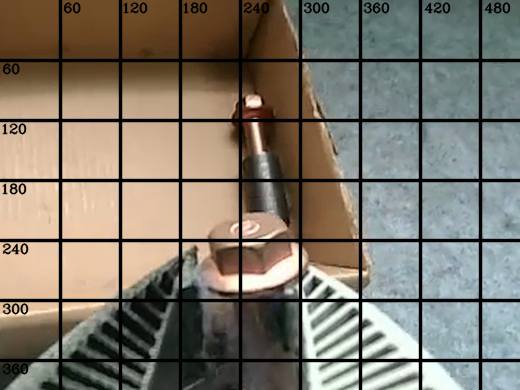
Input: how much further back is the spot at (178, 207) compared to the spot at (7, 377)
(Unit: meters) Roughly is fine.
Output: 0.05
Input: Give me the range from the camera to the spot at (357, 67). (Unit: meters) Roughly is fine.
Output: 0.35
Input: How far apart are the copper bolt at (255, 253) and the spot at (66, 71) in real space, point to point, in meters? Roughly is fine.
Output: 0.21
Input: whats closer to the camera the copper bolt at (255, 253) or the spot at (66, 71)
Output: copper bolt at (255, 253)
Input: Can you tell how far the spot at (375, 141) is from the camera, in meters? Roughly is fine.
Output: 0.33
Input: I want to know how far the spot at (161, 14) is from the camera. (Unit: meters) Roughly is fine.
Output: 0.30
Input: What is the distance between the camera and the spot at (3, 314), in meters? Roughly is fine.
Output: 0.19
